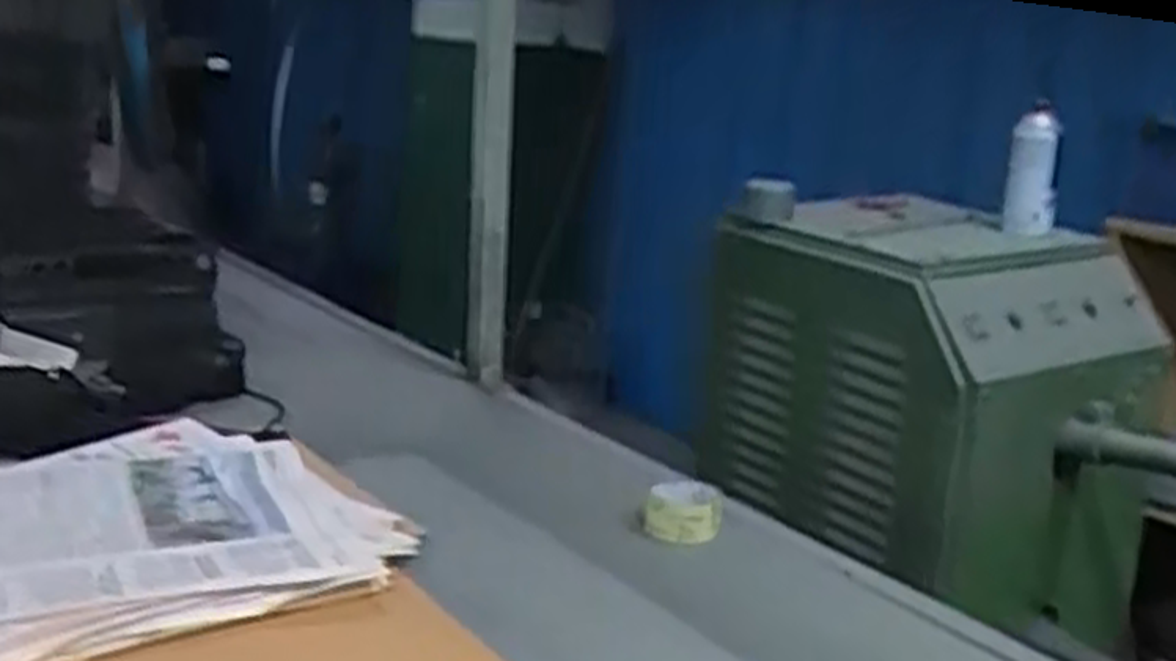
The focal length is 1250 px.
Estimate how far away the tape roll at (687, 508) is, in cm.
139.3
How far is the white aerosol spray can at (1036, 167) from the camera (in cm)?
163.5
